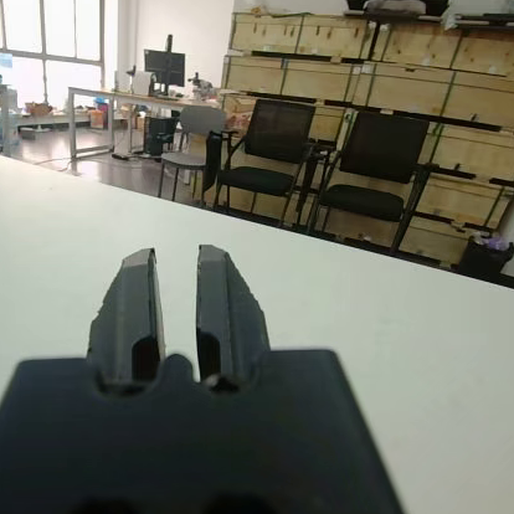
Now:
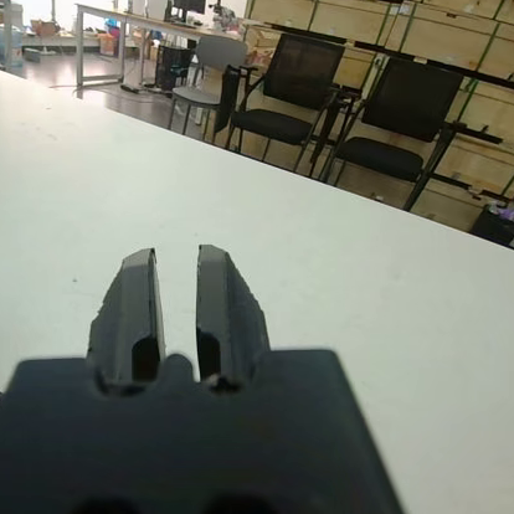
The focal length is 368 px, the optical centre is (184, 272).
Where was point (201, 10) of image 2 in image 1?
[181, 84]
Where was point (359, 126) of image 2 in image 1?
[338, 174]
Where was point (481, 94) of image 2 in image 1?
[448, 136]
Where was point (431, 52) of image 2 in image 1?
[396, 104]
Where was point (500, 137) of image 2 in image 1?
[473, 172]
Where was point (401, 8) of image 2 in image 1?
[363, 67]
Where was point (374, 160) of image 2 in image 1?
[356, 204]
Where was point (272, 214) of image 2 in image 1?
[262, 267]
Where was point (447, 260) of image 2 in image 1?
[431, 297]
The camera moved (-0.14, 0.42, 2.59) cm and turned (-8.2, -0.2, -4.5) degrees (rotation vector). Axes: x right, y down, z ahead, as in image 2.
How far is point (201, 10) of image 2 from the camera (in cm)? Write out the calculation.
Match in image 1: (181, 84)
Lens distortion: small
Corrected for the turn = (181, 84) rotated by (8.2, 0.2, 4.5) degrees = (200, 12)
Disparity in y = 12 - 10 = 2 px, too small to triangulate
Depth by eye ~ 352.8 cm
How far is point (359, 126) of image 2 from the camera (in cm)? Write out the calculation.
Match in image 1: (338, 174)
Lens distortion: small
Corrected for the turn = (338, 174) rotated by (8.2, 0.2, 4.5) degrees = (357, 128)
Disparity in x = 357 - 359 = -2 px, too small to triangulate
Depth by eye ~ 237.2 cm
